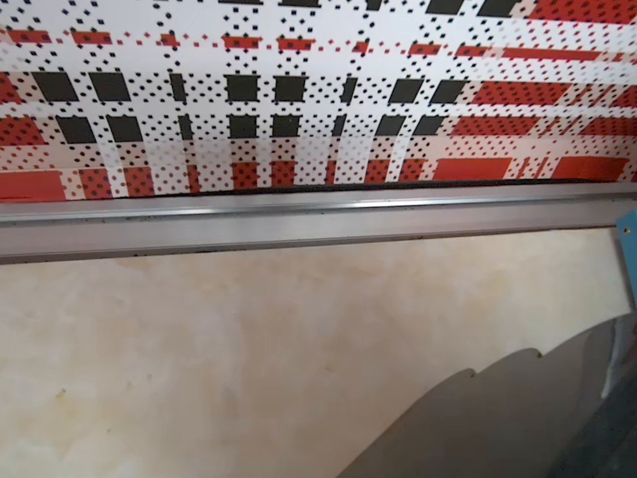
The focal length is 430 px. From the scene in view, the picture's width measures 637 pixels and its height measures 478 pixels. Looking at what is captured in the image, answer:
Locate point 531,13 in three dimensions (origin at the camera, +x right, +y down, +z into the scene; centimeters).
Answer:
(12.0, -11.8, 26.0)

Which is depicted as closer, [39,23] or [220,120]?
[39,23]

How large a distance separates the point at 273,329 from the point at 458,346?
13.3 cm

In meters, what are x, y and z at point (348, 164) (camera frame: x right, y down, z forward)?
(0.024, -0.055, 0.360)

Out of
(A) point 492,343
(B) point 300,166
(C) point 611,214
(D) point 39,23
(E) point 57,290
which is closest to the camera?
(D) point 39,23

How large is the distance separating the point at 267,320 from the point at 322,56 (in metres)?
0.160

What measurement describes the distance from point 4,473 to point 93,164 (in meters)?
0.195

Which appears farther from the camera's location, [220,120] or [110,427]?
[220,120]

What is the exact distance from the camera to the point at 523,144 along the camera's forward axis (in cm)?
37.7

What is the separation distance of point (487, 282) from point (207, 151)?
231 mm

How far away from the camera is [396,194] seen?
1.223ft

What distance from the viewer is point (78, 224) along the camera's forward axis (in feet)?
1.029

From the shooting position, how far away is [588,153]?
1.294 ft

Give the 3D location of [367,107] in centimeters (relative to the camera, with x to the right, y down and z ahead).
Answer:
(3.4, -8.5, 31.5)

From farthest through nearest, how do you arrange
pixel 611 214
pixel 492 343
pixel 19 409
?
pixel 611 214 → pixel 492 343 → pixel 19 409

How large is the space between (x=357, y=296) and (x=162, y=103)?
17.8 centimetres

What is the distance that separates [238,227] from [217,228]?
1.6cm

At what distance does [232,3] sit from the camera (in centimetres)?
23.2

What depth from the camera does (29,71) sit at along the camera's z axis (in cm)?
25.0

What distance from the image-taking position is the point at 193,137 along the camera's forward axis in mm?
314

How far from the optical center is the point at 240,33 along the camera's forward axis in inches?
9.78

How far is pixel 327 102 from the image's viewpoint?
30.5 centimetres

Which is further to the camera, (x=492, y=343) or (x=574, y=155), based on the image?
(x=574, y=155)
